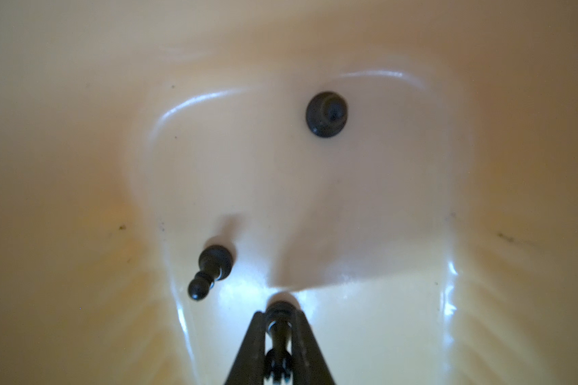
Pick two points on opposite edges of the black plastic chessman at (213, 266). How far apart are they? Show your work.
Real size ≈ 2.3 cm
Edge pixels: (202, 299), (221, 245)
Size in the image = √((221 - 202)² + (299 - 245)²) = 57 px
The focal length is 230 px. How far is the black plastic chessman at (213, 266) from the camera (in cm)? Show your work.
Distance = focal length · real size / size in the image = 230 · 2.3 / 57 = 9.3 cm
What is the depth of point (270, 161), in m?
0.10
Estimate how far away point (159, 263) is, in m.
0.11
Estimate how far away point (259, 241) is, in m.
0.10
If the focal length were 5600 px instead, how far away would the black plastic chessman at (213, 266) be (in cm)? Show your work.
Distance = focal length · real size / size in the image = 5600 · 2.3 / 57 = 226.0 cm
